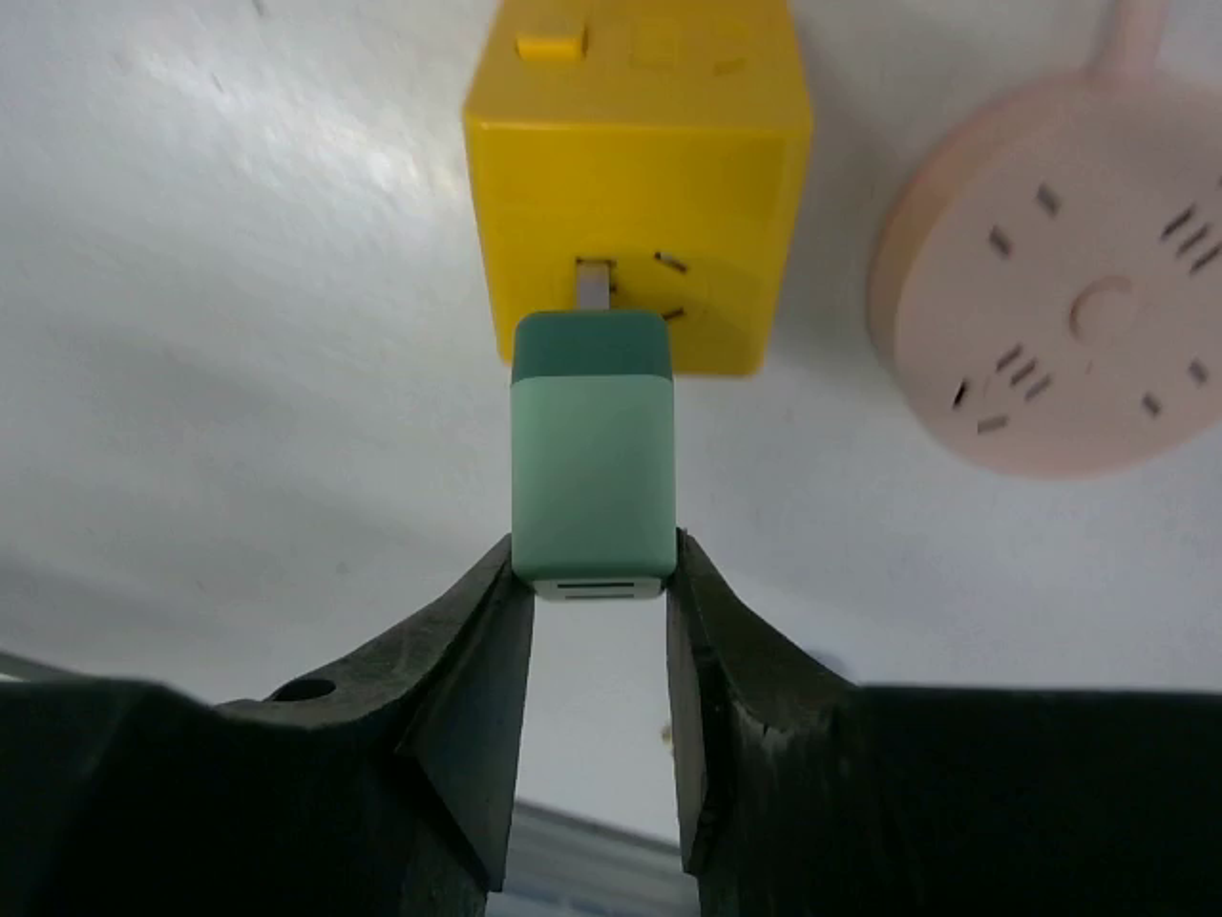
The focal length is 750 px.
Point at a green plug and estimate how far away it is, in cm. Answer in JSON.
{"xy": [596, 449], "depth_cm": 11.8}
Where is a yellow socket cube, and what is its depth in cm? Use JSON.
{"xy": [640, 184], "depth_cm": 12.1}
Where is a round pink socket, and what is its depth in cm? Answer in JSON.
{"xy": [1070, 314], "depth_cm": 18.1}
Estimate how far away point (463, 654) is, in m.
0.09
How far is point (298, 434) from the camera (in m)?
0.24
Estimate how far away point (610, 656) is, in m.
0.29
